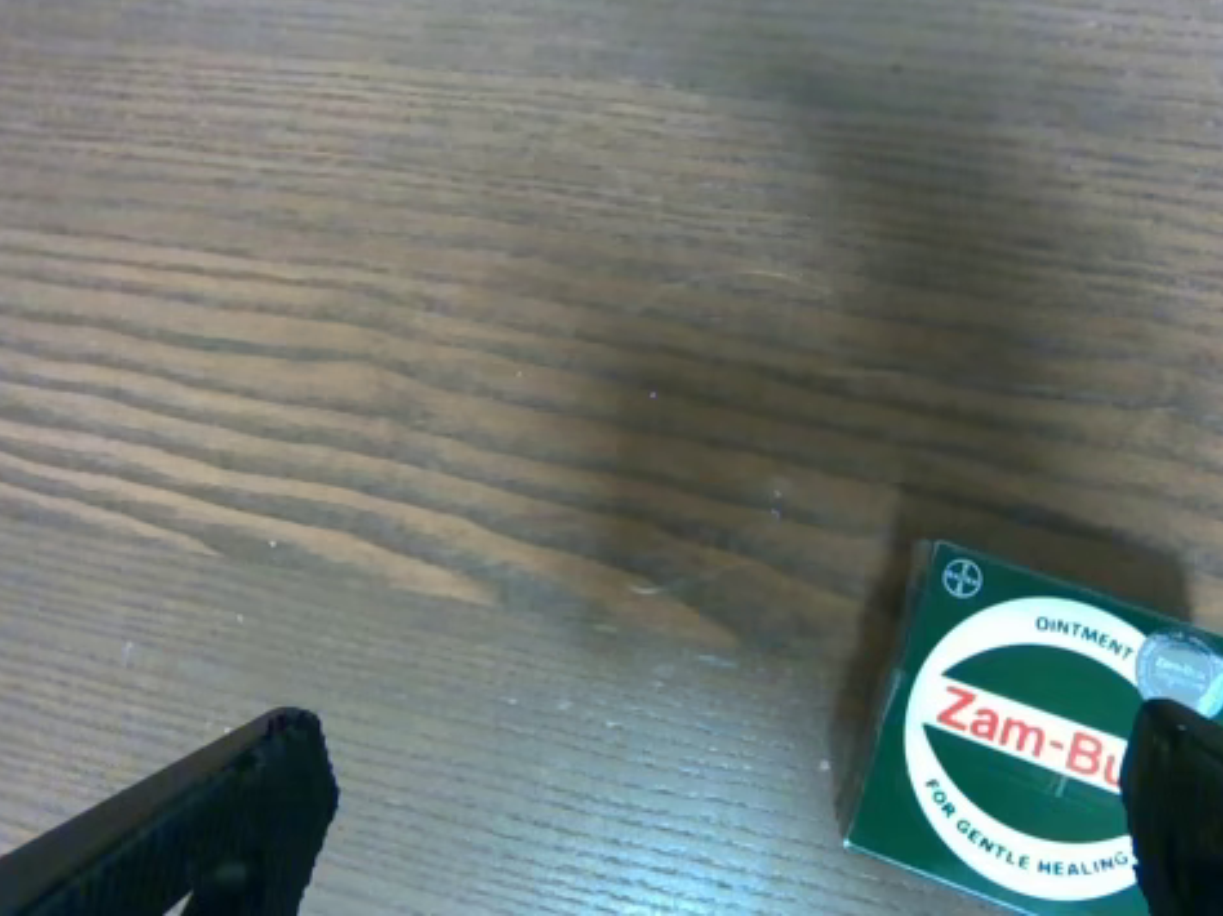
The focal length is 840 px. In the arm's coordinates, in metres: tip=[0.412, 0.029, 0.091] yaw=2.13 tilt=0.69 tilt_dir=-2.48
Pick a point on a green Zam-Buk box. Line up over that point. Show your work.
Green Zam-Buk box: pixel (1035, 659)
Going straight down, the gripper lands at: (737, 701)
Offset right in the picture ≈ 0.059 m
Offset up in the picture ≈ 0.011 m
Picture right, in the arm's axes = (cos(yaw), sin(yaw)) = (cos(2.13), sin(2.13)) = (-0.531, 0.848)
Picture up, in the arm's axes = (-sin(yaw), cos(yaw)) = (-0.848, -0.531)
Move = offset right · picture right + offset up · picture up = 0.059 · (-0.531, 0.848) + 0.011 · (-0.848, -0.531) = (-0.041, 0.044) m
New position = tip + move = (0.412, 0.029) + (-0.041, 0.044) = (0.371, 0.073) m
Distance to move = √((-0.041)² + 0.044²) = 0.060 m
Lined up to begin with (within 0.02 m)? 0.060 ≥ 0.02, so no
